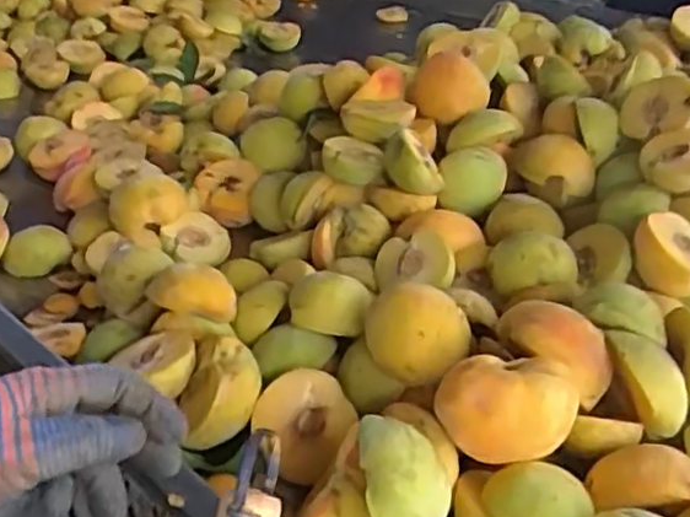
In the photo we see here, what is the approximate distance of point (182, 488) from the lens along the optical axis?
44.2cm

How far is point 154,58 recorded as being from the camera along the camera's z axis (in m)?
1.203

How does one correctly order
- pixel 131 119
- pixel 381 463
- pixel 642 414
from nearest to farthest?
pixel 381 463 → pixel 642 414 → pixel 131 119

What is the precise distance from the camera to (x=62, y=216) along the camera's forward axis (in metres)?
0.812

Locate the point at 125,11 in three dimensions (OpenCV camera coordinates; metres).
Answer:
(-0.355, -0.400, 1.251)

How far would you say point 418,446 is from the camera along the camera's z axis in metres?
0.422

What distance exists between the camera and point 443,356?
1.672 feet

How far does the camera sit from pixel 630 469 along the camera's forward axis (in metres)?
0.457

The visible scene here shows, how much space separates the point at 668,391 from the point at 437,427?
137mm

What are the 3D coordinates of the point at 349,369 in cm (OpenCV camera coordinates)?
(0.2, 7.4, 54.6)

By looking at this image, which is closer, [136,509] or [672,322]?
[672,322]

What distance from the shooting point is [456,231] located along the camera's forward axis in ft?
2.213

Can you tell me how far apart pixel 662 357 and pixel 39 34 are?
106.5 centimetres

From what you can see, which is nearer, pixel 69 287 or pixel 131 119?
pixel 69 287

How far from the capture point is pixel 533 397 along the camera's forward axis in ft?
1.454

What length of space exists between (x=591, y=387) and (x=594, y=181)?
26.3 centimetres

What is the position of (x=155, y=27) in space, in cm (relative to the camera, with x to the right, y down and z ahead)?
(-29.7, -36.1, 121.3)

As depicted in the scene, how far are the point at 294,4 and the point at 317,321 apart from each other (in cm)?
109.2

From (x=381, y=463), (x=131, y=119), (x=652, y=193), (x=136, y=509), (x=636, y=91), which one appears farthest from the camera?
(x=131, y=119)

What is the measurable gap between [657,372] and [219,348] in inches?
10.76

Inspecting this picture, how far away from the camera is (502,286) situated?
2.005 ft

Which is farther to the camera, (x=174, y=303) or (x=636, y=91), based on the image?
(x=636, y=91)

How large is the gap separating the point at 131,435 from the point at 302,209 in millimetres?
364
